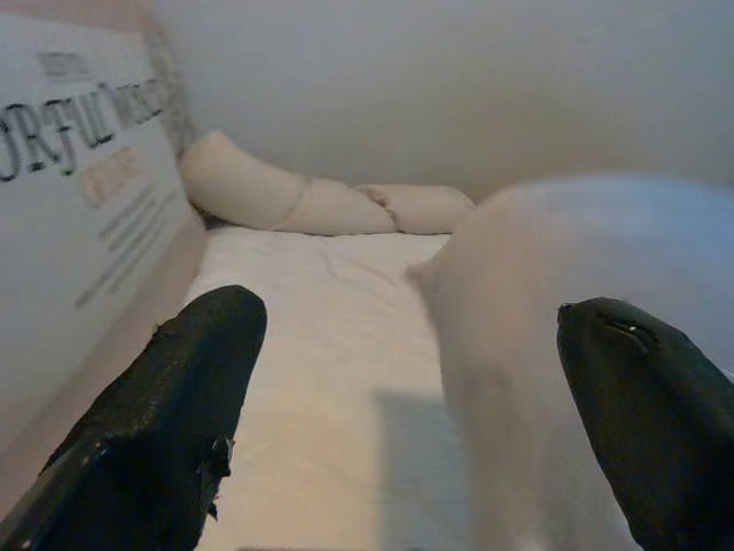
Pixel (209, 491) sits 7.1 cm from the camera.
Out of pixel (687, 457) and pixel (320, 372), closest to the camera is pixel (687, 457).
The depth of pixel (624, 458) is 7.7 cm.
